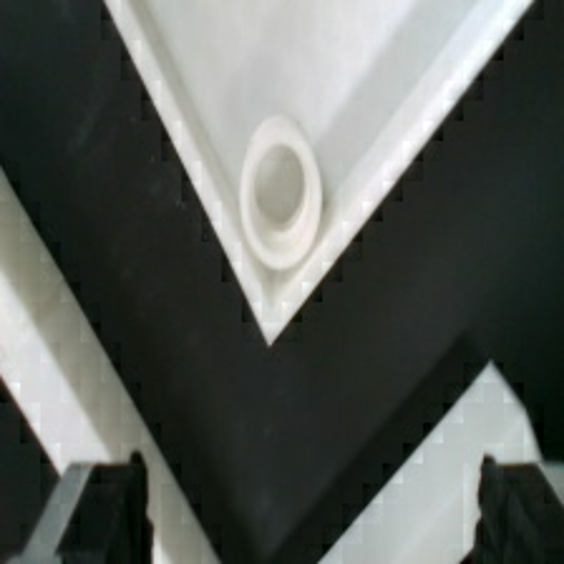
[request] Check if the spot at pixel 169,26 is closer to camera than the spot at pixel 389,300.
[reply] Yep.
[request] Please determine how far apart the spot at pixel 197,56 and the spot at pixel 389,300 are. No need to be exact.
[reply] Approximately 11 cm.
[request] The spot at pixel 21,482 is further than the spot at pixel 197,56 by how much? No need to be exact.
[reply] Just about 3 cm.
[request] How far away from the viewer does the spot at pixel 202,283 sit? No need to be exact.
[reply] Close to 19 cm.
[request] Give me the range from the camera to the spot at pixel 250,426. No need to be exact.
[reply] It's 20 cm away.
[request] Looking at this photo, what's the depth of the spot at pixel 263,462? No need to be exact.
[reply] The spot at pixel 263,462 sits about 21 cm away.
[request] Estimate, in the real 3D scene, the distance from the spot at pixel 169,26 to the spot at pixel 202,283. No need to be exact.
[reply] About 7 cm apart.
